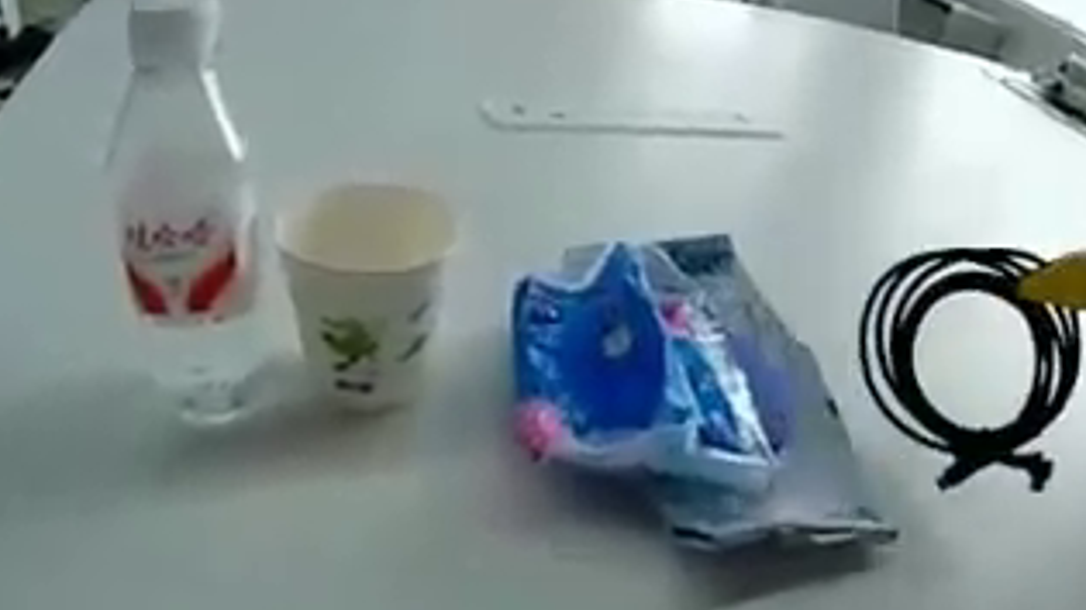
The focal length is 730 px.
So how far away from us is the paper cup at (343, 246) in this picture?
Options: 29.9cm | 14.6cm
29.9cm
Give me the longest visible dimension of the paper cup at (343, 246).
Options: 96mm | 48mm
96mm
